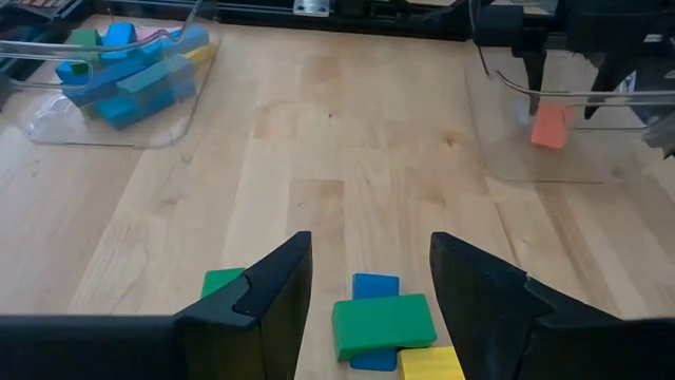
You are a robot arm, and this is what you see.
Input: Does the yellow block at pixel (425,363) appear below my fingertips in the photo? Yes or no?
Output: Yes
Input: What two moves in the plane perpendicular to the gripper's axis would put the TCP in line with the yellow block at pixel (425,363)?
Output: 1.7 inches to the right, then 4.5 inches down
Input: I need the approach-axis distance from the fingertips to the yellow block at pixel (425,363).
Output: About 2.6 inches
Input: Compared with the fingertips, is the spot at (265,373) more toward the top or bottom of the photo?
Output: Bottom
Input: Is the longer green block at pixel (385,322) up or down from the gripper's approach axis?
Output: Down
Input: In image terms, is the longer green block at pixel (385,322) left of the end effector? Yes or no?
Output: No
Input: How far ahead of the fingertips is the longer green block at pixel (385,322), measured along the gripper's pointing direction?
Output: About 2.9 inches
